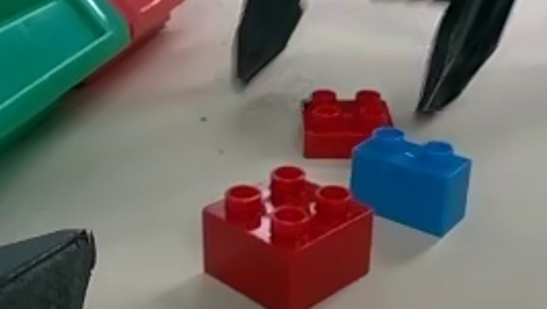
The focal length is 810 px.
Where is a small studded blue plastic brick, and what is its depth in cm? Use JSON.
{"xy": [416, 184], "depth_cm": 24.0}
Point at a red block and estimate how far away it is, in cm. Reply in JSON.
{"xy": [286, 246], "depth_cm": 19.9}
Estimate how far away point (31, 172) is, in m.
0.274
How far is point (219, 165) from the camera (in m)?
0.280
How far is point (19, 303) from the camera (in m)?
0.078
